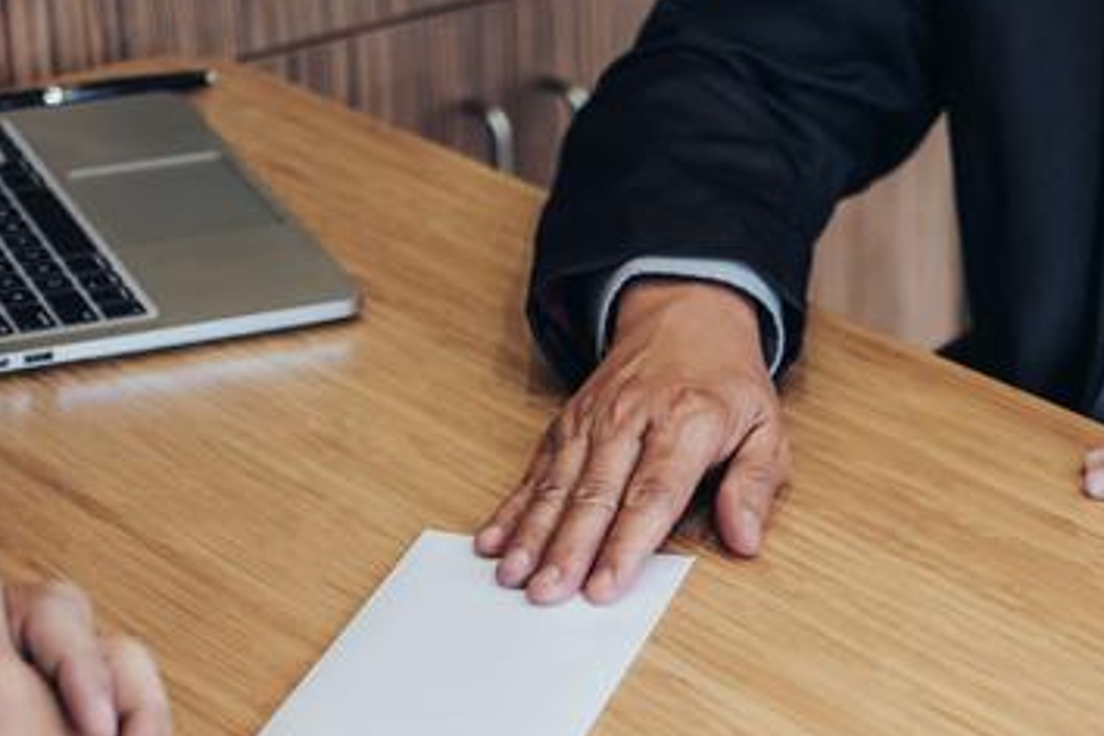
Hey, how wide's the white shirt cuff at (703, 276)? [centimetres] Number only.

7.7

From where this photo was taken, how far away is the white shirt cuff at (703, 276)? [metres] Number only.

1.457

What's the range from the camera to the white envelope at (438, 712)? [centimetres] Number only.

122.1

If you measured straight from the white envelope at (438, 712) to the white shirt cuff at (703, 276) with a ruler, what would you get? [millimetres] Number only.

313

